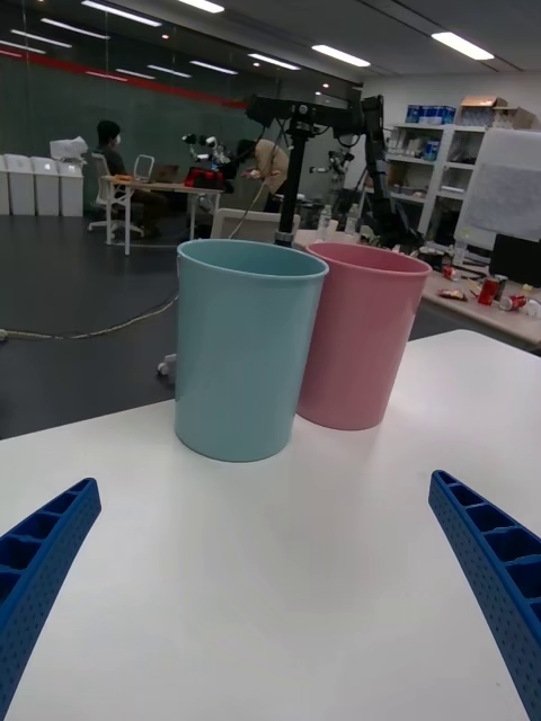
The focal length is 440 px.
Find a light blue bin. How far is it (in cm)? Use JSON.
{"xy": [245, 329], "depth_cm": 43.3}
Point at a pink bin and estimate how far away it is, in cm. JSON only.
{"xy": [366, 311], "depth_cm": 52.4}
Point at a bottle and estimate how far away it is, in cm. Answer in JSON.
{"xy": [326, 216], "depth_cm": 267.4}
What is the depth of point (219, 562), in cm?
38.4
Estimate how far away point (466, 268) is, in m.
2.420
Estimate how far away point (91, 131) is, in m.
6.026
